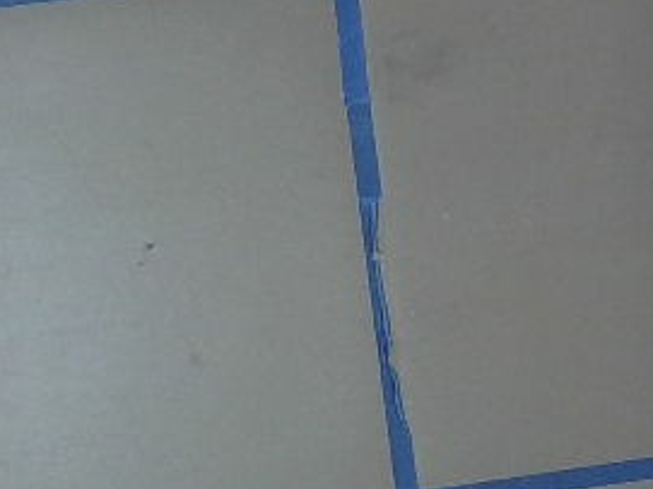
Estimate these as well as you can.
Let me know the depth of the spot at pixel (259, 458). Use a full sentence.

From the lens, the spot at pixel (259, 458) is about 19.6 inches away.

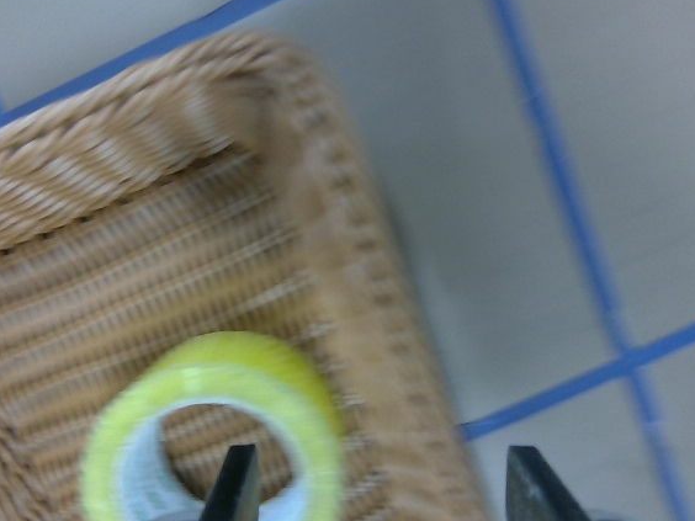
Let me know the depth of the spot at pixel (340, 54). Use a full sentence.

From the lens, the spot at pixel (340, 54) is about 10.8 inches away.

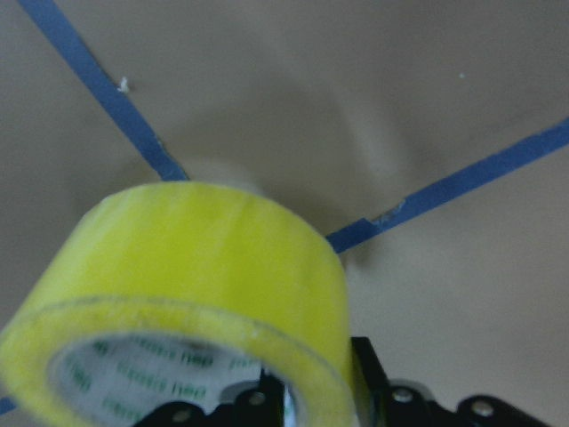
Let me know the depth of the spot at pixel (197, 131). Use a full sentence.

From the lens, the spot at pixel (197, 131) is about 5.9 inches away.

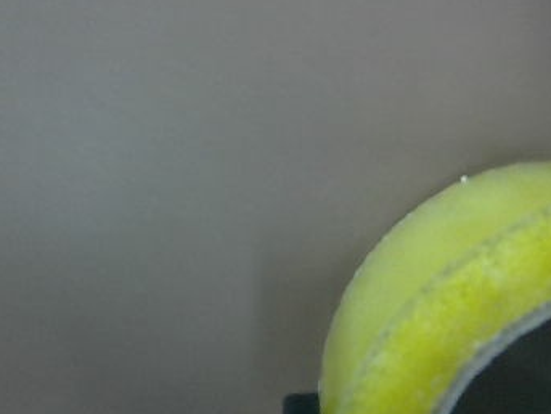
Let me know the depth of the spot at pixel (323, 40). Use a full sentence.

From the lens, the spot at pixel (323, 40) is about 6.6 inches away.

